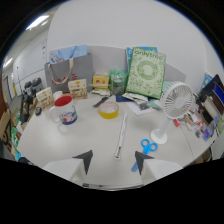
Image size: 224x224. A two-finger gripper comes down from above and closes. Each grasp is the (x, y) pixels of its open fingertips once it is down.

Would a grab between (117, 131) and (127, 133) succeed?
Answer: Yes

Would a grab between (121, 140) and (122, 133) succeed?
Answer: No

